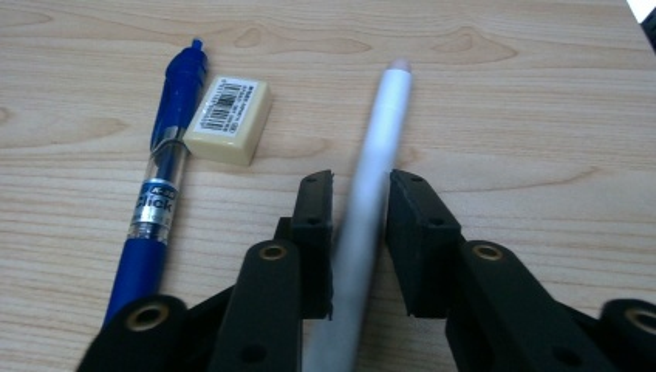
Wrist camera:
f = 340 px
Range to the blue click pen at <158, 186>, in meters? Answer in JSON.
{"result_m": 0.110}
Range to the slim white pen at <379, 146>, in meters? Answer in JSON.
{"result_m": 0.106}
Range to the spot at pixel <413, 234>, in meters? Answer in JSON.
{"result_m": 0.075}
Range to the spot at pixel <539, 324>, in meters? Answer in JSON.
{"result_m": 0.050}
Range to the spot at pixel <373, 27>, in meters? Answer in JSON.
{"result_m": 0.164}
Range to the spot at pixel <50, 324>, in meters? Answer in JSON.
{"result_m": 0.099}
